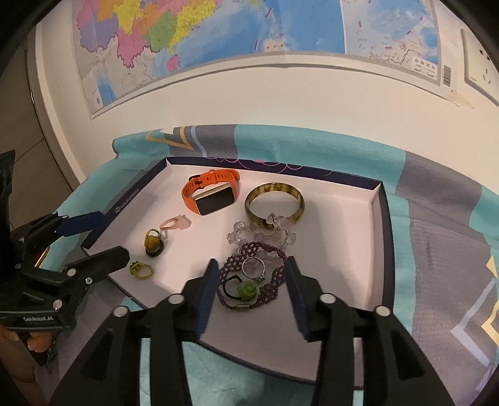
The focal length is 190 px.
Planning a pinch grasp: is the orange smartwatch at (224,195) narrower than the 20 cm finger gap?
yes
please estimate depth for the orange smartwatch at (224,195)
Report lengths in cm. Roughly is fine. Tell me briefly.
Approximately 20 cm.
